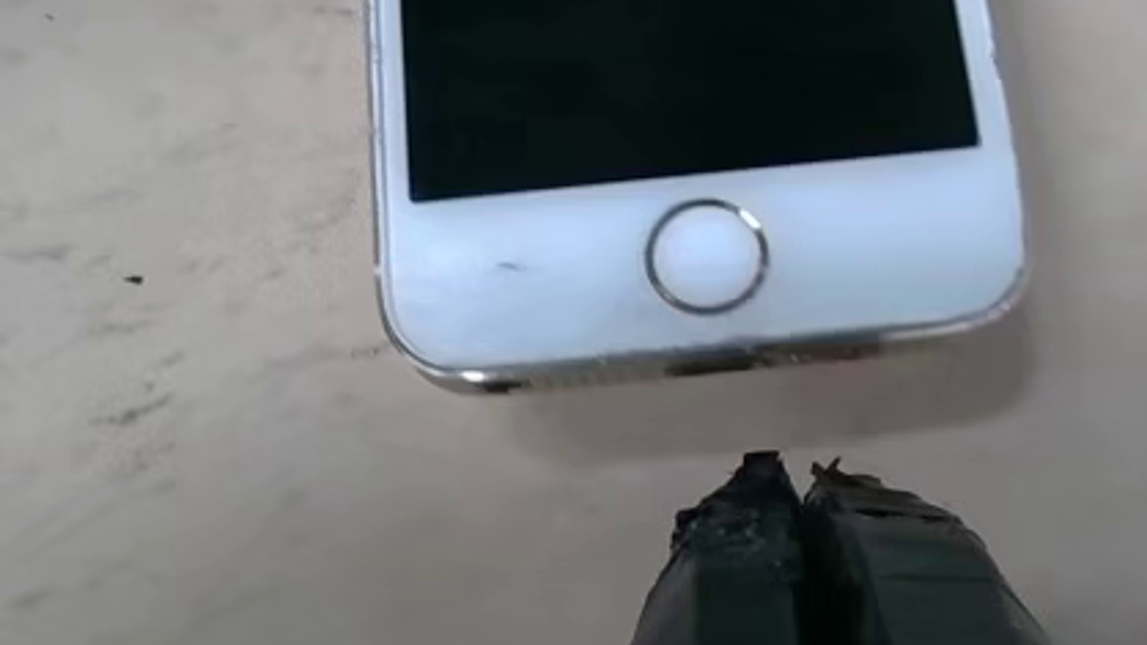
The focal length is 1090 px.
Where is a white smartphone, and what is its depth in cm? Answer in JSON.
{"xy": [692, 108], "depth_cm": 9.9}
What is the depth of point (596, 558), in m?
0.108
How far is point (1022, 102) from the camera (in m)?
0.112
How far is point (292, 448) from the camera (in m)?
0.111
